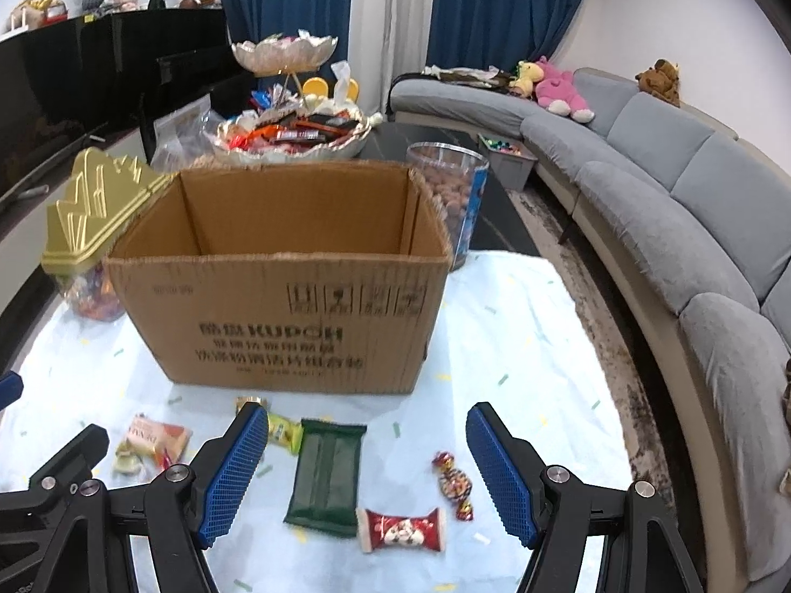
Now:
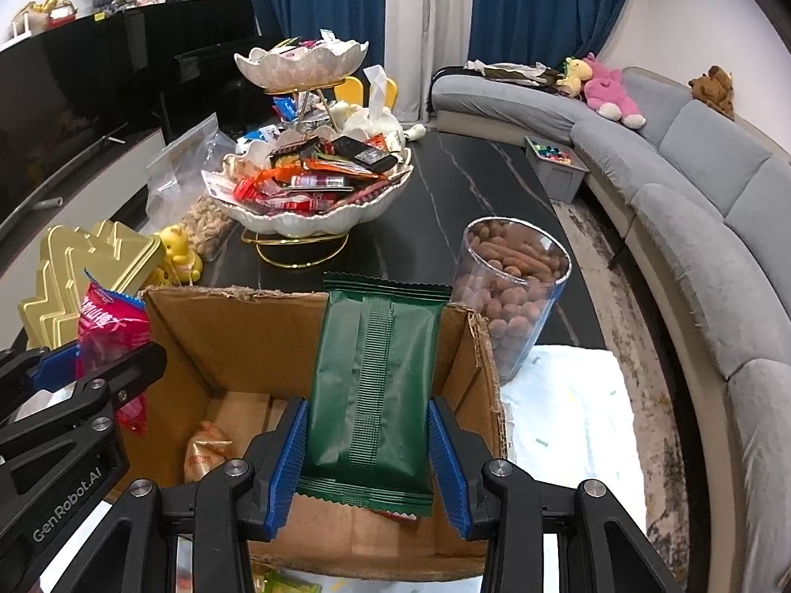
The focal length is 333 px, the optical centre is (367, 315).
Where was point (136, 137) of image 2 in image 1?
[115, 136]
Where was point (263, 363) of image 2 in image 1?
[260, 235]
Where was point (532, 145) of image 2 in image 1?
[484, 140]
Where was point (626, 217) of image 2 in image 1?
[572, 195]
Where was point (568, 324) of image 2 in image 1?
[505, 241]
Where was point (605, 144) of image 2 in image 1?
[551, 133]
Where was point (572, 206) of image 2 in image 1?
[523, 194]
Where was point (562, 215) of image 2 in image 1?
[514, 201]
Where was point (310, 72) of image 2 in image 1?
[292, 58]
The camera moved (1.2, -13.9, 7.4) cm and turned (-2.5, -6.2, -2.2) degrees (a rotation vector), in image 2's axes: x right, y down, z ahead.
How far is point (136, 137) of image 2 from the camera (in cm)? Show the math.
In image 1: (115, 136)
Lens distortion: too large to triangulate
Estimated depth ≈ 113.1 cm
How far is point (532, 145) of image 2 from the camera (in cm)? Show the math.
In image 1: (484, 140)
Lens distortion: too large to triangulate
Estimated depth ≈ 131.1 cm
